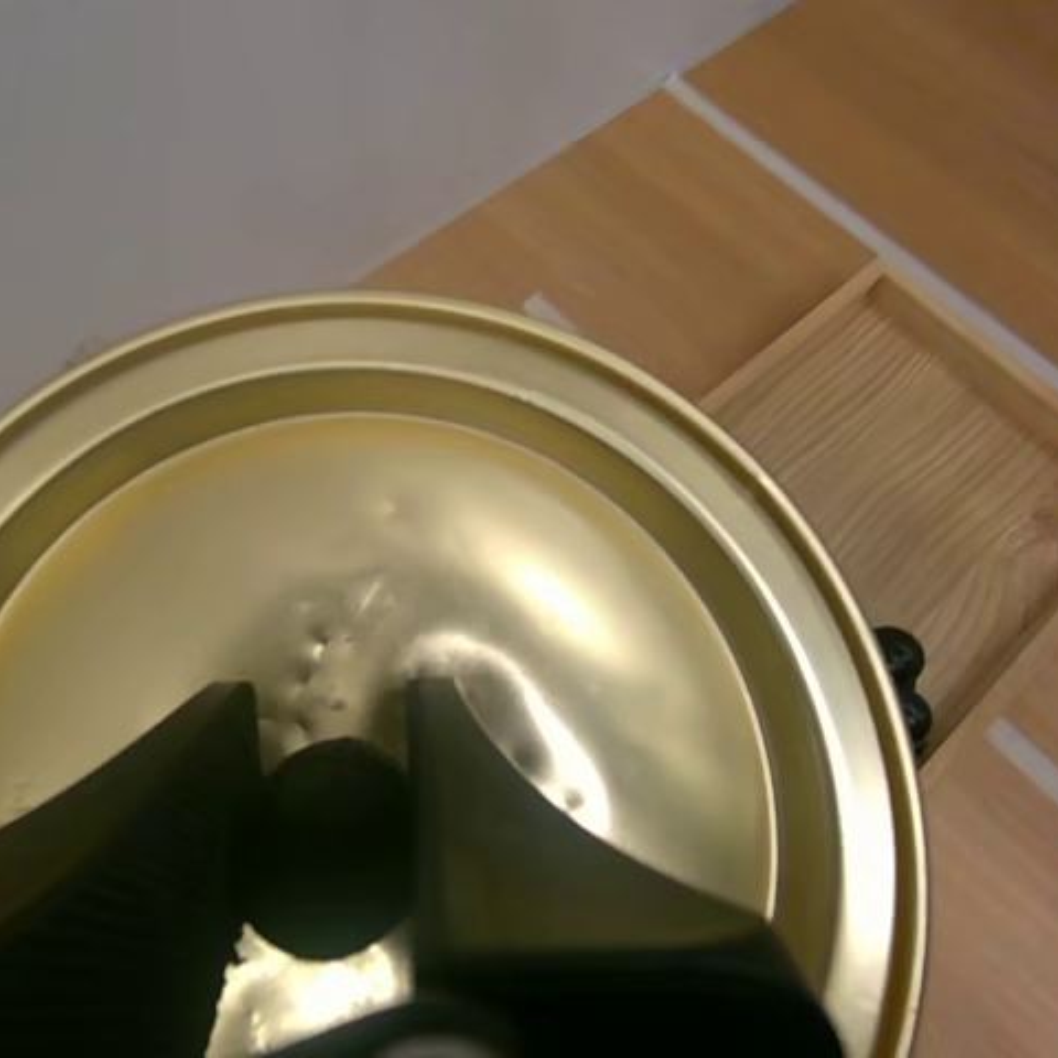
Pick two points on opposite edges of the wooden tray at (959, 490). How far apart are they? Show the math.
Physical size ≈ 16.0 cm
Opposite edges: (804, 318), (1054, 637)
Size in the image = √((1054 - 804)² + (637 - 318)²) = 405 px
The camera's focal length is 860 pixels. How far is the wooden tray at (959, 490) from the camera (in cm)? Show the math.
Depth = focal length × physical size / size in the image = 860 × 16.0 / 405 = 34.0 cm
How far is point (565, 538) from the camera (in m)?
0.146
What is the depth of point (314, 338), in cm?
14.4
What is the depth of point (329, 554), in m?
0.146
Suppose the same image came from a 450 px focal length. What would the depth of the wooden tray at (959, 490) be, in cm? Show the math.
Depth = focal length × physical size / size in the image = 450 × 16.0 / 405 = 17.8 cm
